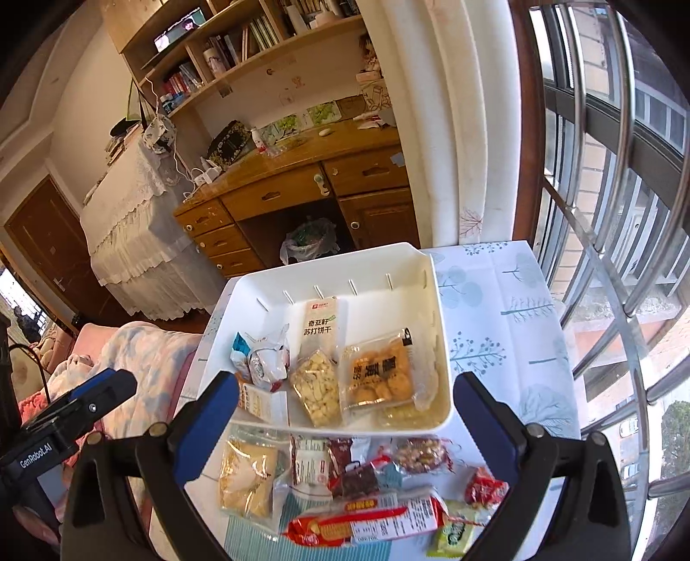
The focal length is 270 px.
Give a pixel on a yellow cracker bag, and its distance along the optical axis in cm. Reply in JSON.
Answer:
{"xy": [248, 477], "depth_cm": 26.2}

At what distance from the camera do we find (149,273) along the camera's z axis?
4.340 feet

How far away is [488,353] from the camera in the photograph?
29.9 cm

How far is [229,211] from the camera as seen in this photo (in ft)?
3.324

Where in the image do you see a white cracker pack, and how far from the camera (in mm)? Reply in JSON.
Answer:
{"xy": [319, 324], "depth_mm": 400}

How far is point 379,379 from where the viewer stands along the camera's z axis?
0.263 metres

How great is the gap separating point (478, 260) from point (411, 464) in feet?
1.054

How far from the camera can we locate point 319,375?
1.061 feet

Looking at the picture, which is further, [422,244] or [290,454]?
[422,244]

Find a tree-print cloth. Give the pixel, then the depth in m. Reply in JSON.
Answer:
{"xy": [509, 311], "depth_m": 0.321}

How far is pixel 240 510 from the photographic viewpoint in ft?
0.763

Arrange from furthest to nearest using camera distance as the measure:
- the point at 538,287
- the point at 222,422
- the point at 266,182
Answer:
the point at 266,182 → the point at 538,287 → the point at 222,422

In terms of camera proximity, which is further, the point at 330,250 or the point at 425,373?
the point at 330,250

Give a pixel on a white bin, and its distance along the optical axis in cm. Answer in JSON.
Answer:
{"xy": [328, 263], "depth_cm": 38.8}

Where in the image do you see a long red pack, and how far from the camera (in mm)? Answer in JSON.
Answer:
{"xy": [367, 522], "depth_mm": 176}

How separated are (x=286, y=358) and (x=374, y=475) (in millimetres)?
188

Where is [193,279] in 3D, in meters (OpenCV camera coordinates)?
(-0.864, -0.103, 1.327)

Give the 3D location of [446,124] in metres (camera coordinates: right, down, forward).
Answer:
(0.124, -0.213, 0.256)

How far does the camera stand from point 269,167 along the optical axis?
2.850 ft

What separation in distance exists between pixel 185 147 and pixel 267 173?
70.6 centimetres

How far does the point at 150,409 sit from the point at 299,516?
0.611 metres

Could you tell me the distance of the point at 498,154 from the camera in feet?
0.840
